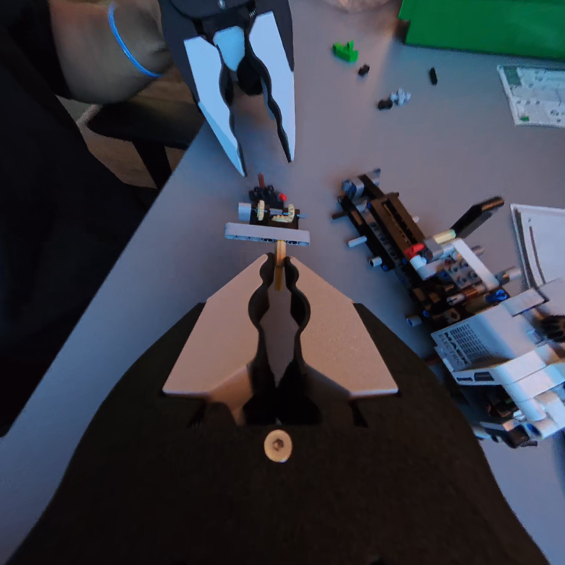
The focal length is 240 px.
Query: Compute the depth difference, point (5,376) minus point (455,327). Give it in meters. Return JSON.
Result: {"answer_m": 0.106}
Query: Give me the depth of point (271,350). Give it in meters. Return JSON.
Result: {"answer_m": 0.182}
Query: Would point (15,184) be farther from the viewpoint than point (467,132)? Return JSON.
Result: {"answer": false}
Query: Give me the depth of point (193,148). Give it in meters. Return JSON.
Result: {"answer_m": 0.276}
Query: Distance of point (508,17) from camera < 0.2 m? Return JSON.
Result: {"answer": false}
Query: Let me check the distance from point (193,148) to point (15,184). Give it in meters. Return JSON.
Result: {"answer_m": 0.164}
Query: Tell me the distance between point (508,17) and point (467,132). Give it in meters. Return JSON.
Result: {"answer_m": 0.171}
